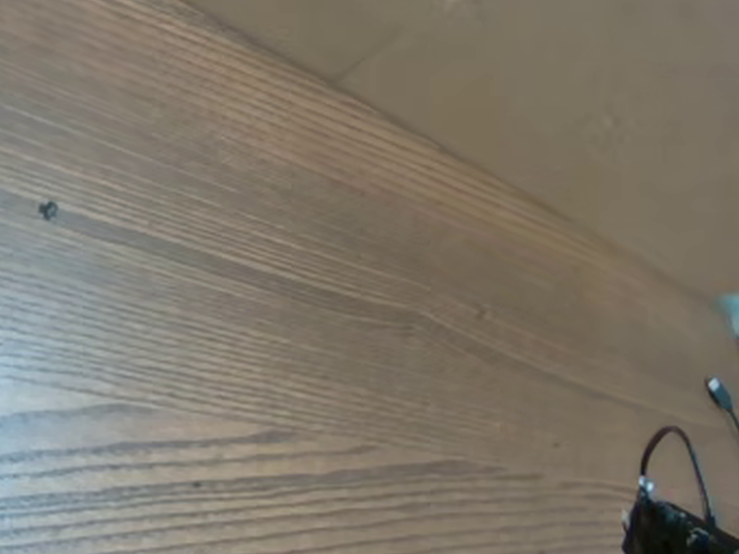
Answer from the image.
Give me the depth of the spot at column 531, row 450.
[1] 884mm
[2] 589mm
[2]
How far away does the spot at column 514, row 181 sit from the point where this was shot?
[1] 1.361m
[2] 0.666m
[2]
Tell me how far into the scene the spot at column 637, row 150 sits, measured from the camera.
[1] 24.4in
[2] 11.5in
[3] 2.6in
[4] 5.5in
[1]
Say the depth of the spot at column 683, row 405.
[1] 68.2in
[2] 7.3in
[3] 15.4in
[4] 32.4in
[4]
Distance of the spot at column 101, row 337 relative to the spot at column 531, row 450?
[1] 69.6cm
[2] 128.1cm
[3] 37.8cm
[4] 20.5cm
[3]
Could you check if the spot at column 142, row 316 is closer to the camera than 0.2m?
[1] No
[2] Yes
[1]
